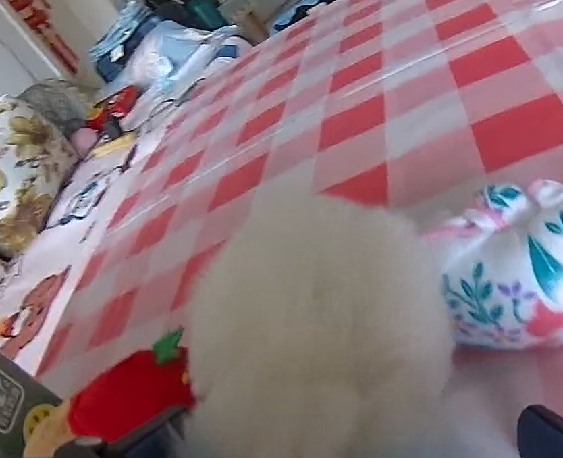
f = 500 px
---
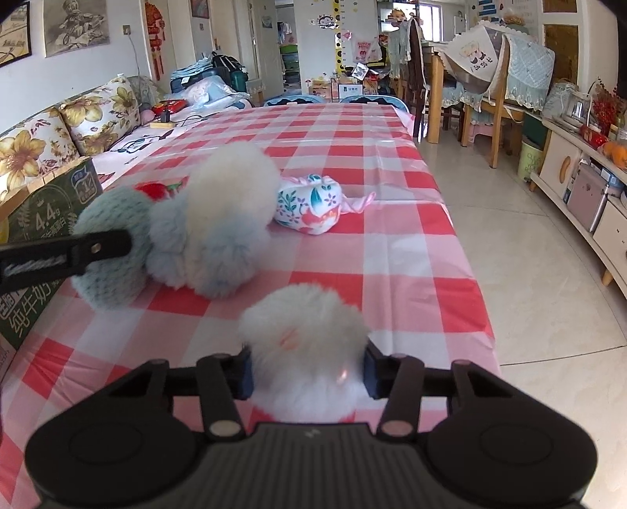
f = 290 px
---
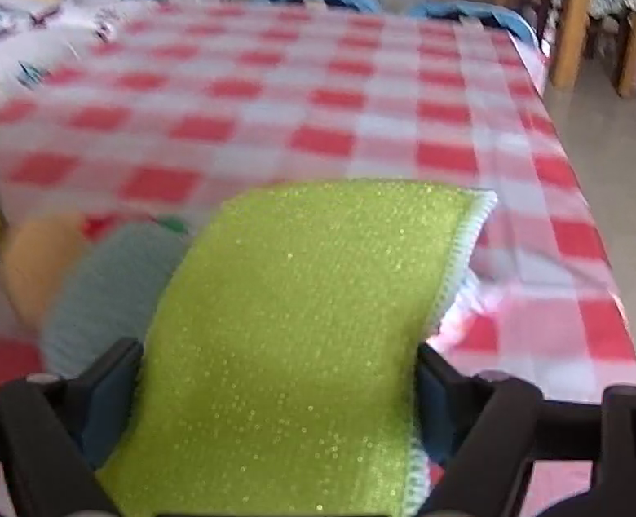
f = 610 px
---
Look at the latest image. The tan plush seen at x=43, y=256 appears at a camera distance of 10 in.
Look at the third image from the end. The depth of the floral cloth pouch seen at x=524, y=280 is 5 in.
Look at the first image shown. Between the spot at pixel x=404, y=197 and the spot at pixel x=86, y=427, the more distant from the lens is the spot at pixel x=404, y=197.
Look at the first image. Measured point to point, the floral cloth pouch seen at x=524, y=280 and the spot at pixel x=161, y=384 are 5 in apart.
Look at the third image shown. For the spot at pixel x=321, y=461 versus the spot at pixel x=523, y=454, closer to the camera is the spot at pixel x=523, y=454.
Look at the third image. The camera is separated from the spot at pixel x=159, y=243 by 9 in.
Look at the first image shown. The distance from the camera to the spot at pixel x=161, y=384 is 7 in.
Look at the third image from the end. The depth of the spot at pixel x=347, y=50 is 19 in.
